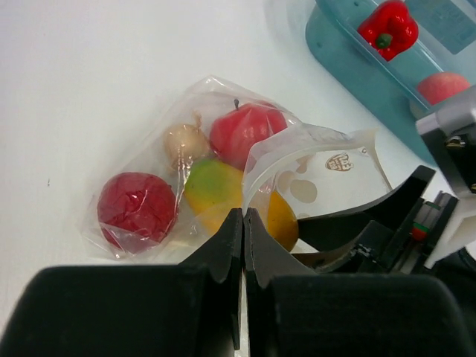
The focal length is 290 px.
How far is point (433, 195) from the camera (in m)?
0.415
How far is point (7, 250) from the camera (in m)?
0.240
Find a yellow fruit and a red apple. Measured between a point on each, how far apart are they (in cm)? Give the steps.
Yellow fruit: at (204, 187), depth ~ 28.1 cm
Red apple: at (136, 204), depth ~ 23.4 cm
Gap in the image plane ~ 5.0 cm
Depth gap = 28.1 - 23.4 = 4.7 cm
Distance = sqrt(gap in the image plane**2 + depth gap**2) = sqrt(5.0**2 + 4.7**2) = 6.9 cm
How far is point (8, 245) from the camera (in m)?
0.241
